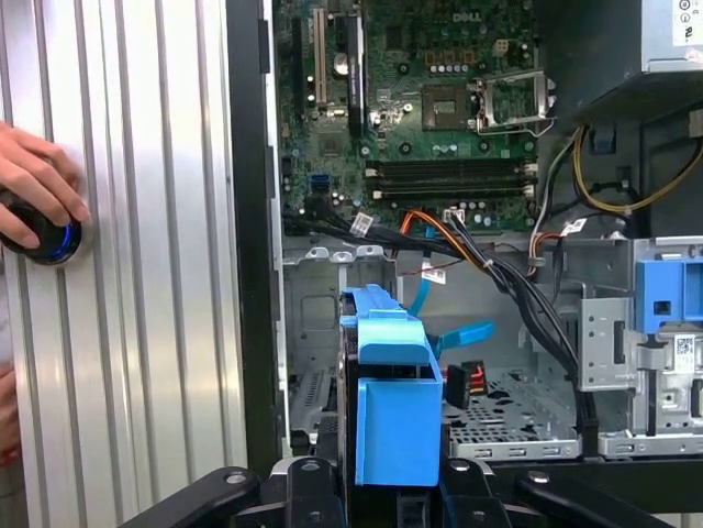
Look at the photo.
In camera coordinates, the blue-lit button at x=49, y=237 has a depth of 0.403 meters.
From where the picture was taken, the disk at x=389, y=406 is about 0.105 meters away.
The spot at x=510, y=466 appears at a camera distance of 0.273 meters.
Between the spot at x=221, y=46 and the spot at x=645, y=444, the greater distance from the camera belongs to the spot at x=221, y=46.
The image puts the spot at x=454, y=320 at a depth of 0.443 meters.
